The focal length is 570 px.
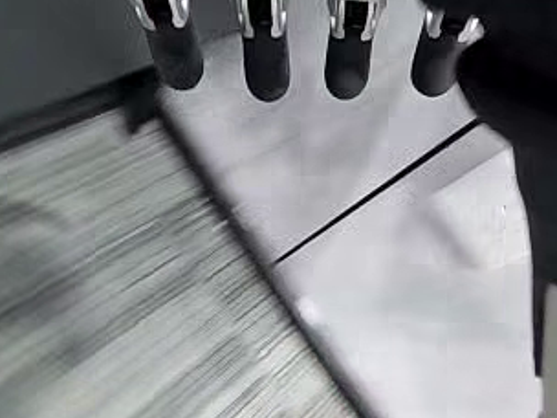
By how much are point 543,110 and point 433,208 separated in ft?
1.579

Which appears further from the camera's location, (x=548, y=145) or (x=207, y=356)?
(x=207, y=356)

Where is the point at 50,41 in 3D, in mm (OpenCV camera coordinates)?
(-135, -100, 362)

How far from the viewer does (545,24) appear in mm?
62

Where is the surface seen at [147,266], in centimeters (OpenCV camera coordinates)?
(-15.3, 6.8, 70.1)

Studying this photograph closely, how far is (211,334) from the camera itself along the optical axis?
701mm

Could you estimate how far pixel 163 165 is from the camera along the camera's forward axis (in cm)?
75.3

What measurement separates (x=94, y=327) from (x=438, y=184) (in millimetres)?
405

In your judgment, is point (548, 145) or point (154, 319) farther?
point (154, 319)

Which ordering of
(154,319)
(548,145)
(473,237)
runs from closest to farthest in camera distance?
(548,145) → (473,237) → (154,319)

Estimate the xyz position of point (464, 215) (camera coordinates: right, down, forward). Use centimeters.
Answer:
(17.2, 0.6, 51.3)

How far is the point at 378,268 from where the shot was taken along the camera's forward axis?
636 millimetres

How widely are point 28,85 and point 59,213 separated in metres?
0.319

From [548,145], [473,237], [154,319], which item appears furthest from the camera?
[154,319]

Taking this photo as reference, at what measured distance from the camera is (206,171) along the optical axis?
77.2 centimetres

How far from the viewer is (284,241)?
2.447ft

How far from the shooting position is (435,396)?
2.178 ft

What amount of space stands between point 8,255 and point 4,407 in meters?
0.156

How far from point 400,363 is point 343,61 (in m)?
0.567

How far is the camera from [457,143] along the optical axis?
48.5cm

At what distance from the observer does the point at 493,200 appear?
1.582 feet

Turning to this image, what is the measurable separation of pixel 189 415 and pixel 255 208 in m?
0.264

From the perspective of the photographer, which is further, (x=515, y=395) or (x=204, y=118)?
(x=204, y=118)
